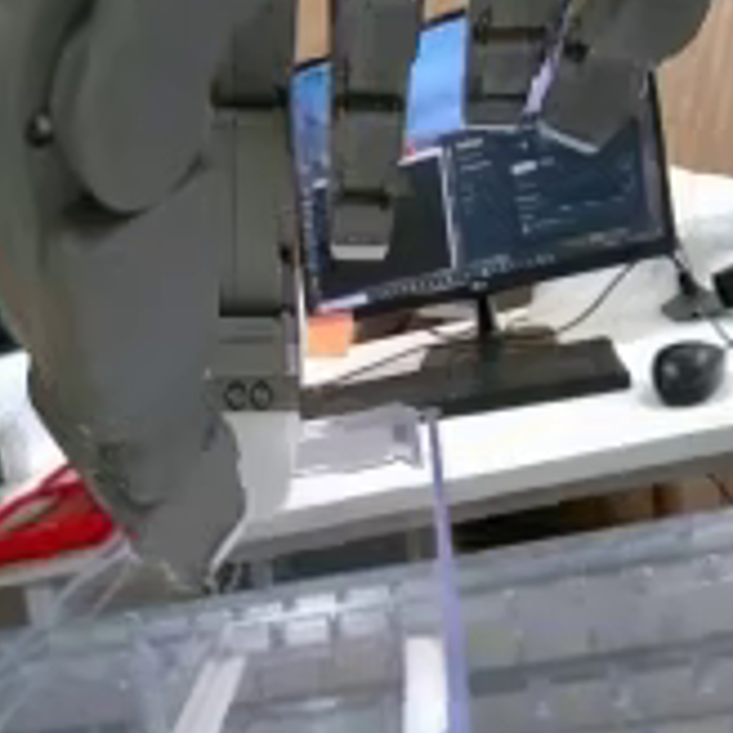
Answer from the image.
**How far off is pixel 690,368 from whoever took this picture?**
0.591 m

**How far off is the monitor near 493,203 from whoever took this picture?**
0.888 m

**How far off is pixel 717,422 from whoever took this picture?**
0.541 m

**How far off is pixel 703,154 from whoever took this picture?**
2.243 m

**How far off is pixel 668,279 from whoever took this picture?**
0.988 m

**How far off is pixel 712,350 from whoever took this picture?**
0.611 m

